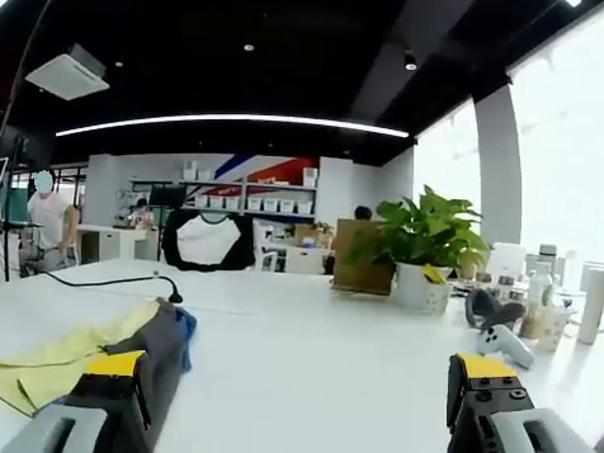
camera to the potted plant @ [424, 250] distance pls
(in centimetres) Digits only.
66.1
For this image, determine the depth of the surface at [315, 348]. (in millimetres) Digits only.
431
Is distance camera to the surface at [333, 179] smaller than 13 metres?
yep
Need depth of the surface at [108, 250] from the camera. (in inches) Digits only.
115.0
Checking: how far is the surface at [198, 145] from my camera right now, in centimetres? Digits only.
540.2
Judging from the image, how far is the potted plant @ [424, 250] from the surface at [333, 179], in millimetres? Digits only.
4915
